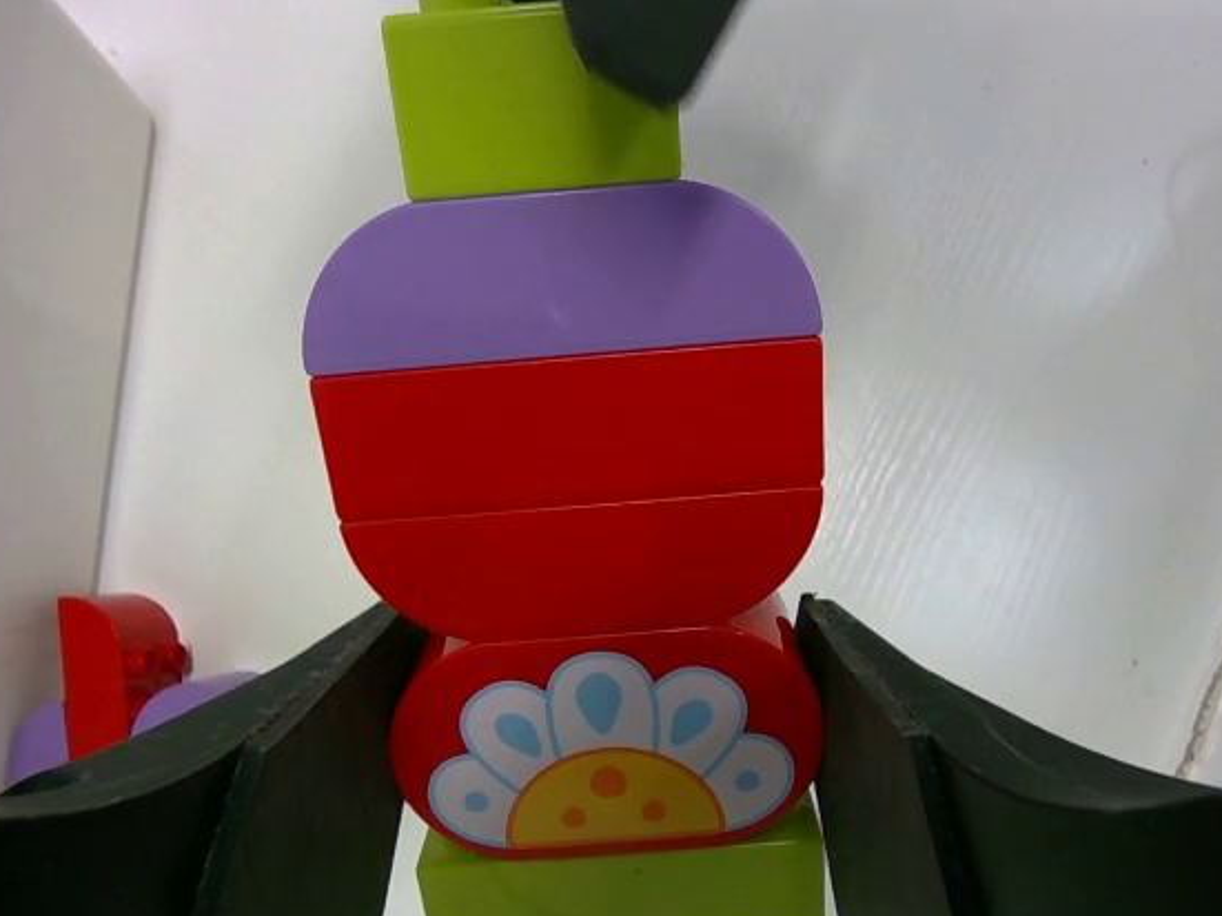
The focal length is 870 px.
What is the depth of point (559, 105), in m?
0.100
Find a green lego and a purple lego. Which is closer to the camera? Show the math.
Green lego: pixel (759, 888), depth ≈ 12.9 cm
Purple lego: pixel (650, 267), depth ≈ 10.3 cm
Compare the depths: 10.3 < 12.9
Closer: purple lego
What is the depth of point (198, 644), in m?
0.295
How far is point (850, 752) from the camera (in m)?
0.113
